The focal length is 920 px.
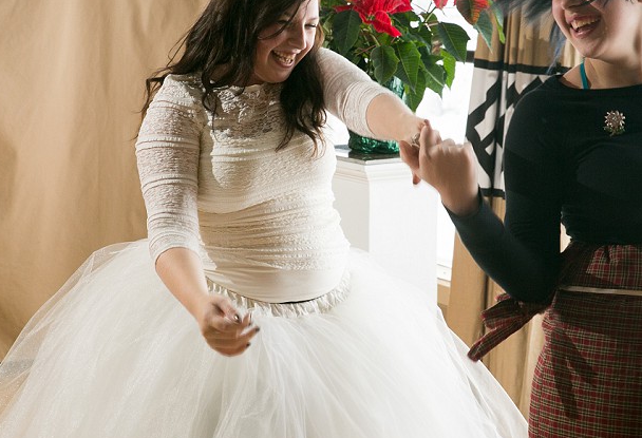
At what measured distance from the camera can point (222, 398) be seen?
4.65ft

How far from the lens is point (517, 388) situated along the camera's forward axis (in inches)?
87.7

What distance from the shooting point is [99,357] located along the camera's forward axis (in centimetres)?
155

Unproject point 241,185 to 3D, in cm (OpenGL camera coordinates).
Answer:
(-12, 5, -140)

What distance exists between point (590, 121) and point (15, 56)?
2.24 metres

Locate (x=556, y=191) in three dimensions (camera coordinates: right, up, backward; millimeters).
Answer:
(317, 37, -1216)

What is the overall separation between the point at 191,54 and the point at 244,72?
0.30ft

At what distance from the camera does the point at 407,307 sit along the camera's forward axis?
5.44 feet

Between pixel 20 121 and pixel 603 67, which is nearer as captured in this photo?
pixel 603 67

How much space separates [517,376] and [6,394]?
1174 millimetres

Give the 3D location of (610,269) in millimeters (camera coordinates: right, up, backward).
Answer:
(391, -69, -1218)

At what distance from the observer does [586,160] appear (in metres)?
1.19

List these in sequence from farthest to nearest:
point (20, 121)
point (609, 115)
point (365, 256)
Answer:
point (20, 121) → point (365, 256) → point (609, 115)

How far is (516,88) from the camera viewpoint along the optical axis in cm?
196

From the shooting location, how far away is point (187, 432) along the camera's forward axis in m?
1.40

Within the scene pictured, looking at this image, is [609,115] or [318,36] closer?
[609,115]

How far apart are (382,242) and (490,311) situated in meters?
0.88

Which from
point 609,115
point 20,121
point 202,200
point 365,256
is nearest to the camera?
point 609,115

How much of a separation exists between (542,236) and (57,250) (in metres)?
2.24

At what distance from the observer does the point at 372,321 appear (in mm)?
1557

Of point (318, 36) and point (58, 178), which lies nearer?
point (318, 36)

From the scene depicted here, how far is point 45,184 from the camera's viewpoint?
10.1 ft

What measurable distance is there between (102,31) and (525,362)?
1799 millimetres
